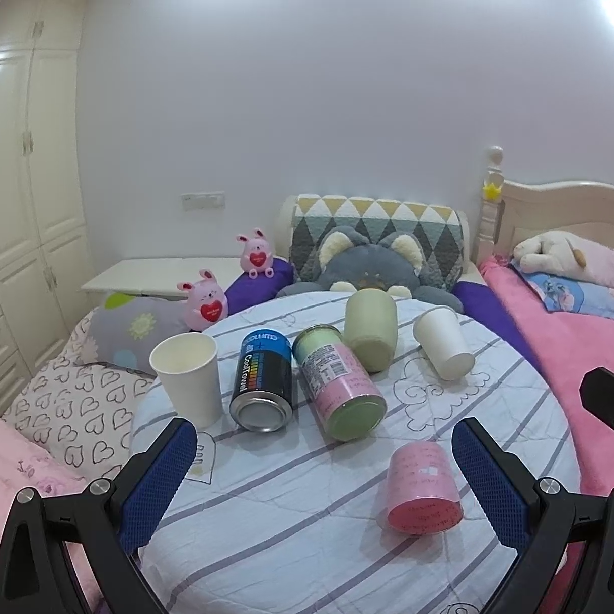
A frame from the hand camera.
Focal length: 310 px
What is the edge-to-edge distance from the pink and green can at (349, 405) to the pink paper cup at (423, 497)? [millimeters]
54 millimetres
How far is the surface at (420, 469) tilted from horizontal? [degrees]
20°
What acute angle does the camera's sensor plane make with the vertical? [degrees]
28°
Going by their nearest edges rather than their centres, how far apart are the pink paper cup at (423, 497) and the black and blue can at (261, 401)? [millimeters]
109 millimetres
